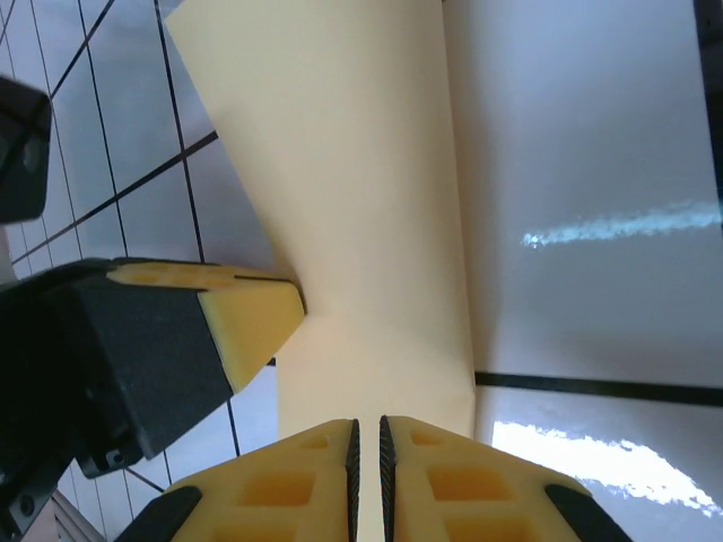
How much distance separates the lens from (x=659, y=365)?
0.091 metres

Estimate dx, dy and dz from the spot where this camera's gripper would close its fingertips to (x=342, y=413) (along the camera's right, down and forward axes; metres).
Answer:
(-0.009, 0.016, 0.069)

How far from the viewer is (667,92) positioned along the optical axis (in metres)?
0.083

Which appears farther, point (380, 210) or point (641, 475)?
point (380, 210)

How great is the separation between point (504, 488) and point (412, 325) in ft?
0.230

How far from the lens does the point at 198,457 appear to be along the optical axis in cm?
25.6

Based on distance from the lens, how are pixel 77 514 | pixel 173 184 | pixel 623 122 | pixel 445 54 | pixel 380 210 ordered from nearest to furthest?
pixel 623 122 < pixel 445 54 < pixel 380 210 < pixel 173 184 < pixel 77 514

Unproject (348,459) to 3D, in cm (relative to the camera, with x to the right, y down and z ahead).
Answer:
(-0.2, 3.1, 7.4)

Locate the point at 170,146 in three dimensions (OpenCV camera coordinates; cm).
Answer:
(-9.6, -6.5, 22.3)

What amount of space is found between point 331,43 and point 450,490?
0.128 meters

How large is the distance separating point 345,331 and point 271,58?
0.328 ft

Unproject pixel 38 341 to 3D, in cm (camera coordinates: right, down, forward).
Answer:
(-9.5, 1.9, 13.1)

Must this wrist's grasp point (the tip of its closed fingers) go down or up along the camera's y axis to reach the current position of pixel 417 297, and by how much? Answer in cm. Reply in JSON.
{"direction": "up", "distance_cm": 2.8}

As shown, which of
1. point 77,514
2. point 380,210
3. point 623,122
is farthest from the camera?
point 77,514

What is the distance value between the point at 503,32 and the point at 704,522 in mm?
113

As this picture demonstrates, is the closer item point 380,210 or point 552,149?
point 552,149

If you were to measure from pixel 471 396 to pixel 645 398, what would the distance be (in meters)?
0.042

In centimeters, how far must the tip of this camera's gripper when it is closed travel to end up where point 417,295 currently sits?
4.9

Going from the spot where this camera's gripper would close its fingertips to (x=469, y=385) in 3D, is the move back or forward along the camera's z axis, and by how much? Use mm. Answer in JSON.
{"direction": "forward", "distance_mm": 29}

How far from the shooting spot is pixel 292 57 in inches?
5.92

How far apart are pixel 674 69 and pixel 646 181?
0.020 metres

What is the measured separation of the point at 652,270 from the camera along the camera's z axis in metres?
0.089

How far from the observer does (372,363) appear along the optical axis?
0.481ft

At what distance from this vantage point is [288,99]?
15.4 centimetres

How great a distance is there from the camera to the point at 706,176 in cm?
8.1

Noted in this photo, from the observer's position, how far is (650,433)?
9.4 cm
